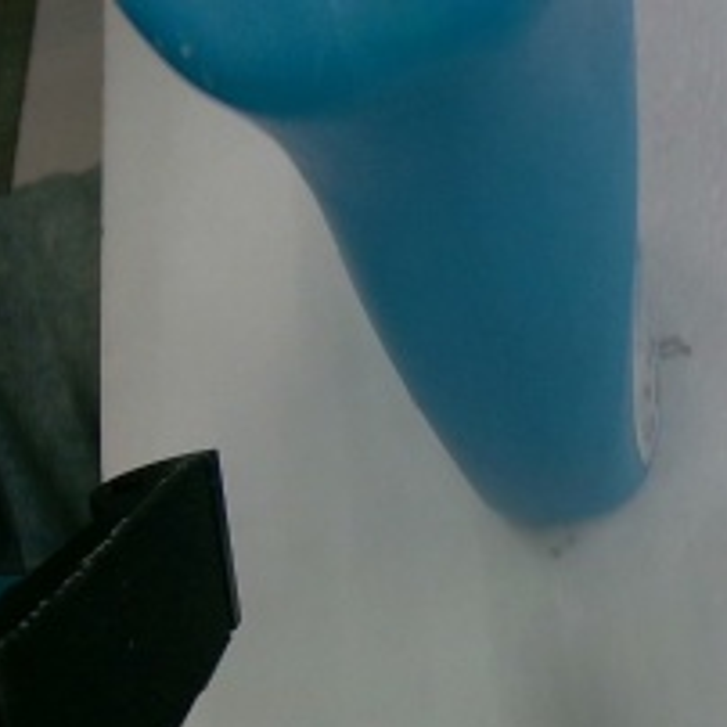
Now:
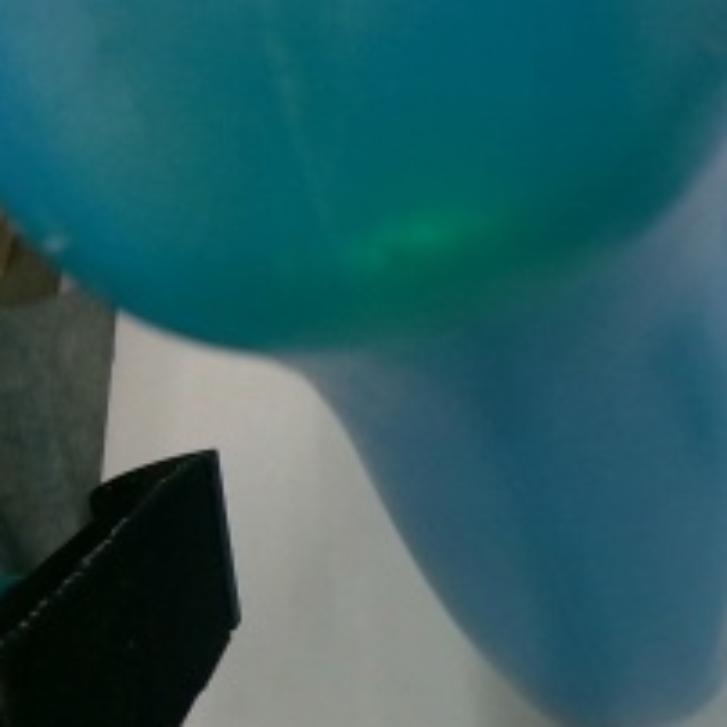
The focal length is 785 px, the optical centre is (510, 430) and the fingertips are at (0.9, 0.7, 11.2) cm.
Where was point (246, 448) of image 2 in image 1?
[235, 314]
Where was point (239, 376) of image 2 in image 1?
[225, 247]
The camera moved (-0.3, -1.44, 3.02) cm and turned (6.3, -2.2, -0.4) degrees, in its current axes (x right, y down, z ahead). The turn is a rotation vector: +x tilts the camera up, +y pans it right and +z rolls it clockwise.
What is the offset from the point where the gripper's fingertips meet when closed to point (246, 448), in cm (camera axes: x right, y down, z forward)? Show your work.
Same point in image 1: (235, 314)
Lens distortion: small
Without the rotation = (235, 314) rotated by (-6.3, 2.2, 0.4) degrees = (272, 400)
Parallax in y = 400 - 448 = -48 px
Pixels from centre = 400 - 430 = -30 px
Depth = (focal length · move down - pixels from centre · move ahead) / parallax = (785 · (-1.44) - (-30) · 3.02) / (-48) = (-1130.4 - (-90.6)) / (-48) = -1039.8 / (-48) = 21.7 cm
Right of the camera = (x - centre x) · depth / focal length = (246 - 510) · 21.7 / 785 = -7.3 cm
Down from the camera = (y - centre y) · depth / focal length = (448 - 430) · 21.7 / 785 = 0.5 cm
Offset = (right, down, depth) - fingertips = (-7.3, 0.5, 21.7) - (0.9, 0.7, 11.2) = (-8.2, -0.2, 10.5) cm
Between the fingers? no
